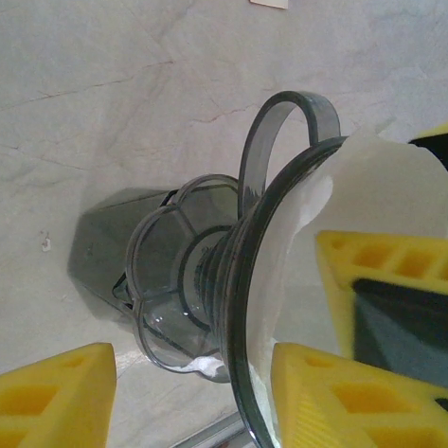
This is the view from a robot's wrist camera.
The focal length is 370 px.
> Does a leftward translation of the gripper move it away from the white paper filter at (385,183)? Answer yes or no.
Yes
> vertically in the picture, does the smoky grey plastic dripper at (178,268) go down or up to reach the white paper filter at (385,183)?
up
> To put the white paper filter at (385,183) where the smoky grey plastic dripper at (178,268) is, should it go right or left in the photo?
left
